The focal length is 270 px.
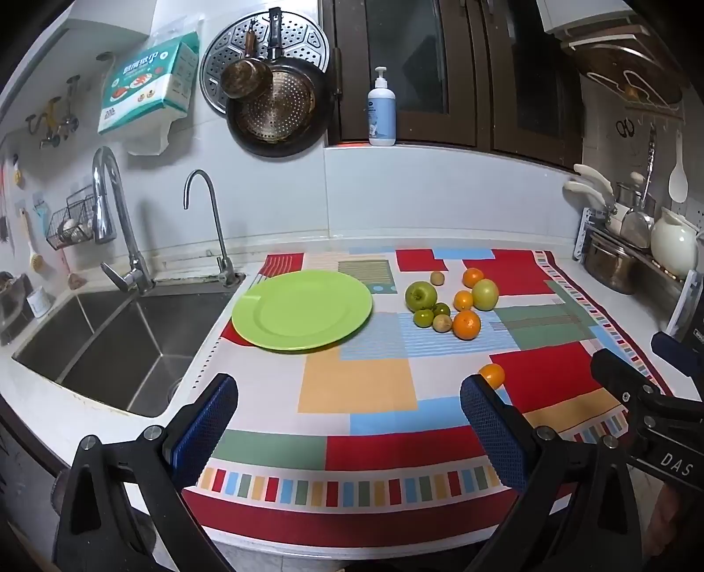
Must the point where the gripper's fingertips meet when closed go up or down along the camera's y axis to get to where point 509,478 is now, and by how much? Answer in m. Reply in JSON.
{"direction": "down", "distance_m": 0.021}

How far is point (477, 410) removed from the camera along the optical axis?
0.092 meters

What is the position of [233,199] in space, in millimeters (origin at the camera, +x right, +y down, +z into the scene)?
(-270, -232, 561)

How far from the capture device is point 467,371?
30.5 centimetres

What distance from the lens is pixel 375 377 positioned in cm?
30.8

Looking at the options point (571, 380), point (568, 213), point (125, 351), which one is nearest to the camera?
point (571, 380)

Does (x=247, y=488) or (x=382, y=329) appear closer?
(x=247, y=488)

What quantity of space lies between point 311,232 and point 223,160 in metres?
0.274

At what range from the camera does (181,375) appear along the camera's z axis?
0.585 metres

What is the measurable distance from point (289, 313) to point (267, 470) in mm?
255

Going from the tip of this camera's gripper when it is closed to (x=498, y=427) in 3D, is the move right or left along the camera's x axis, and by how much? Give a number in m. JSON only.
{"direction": "right", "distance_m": 0.050}

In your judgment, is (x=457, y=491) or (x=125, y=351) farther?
(x=125, y=351)

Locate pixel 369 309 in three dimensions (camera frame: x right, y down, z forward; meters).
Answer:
(0.031, 0.015, 0.398)

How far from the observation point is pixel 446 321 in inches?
14.23

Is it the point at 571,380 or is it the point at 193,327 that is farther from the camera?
the point at 193,327

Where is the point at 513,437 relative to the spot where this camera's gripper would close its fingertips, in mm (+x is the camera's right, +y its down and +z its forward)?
(51, 8, -67)

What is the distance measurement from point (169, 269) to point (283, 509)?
0.683m

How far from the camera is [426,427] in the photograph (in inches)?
9.62

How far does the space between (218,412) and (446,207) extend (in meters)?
0.616

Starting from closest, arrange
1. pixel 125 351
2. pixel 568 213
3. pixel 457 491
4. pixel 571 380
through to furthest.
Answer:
pixel 457 491 < pixel 571 380 < pixel 125 351 < pixel 568 213

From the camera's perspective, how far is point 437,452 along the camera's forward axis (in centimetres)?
21.9

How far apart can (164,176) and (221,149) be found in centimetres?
17.9

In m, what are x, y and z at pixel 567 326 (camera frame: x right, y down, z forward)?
(0.382, 0.047, 0.357)

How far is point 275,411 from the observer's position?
26.8cm

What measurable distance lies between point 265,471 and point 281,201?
530mm

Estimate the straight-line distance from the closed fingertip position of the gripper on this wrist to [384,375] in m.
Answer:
0.193

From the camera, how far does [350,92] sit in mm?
492
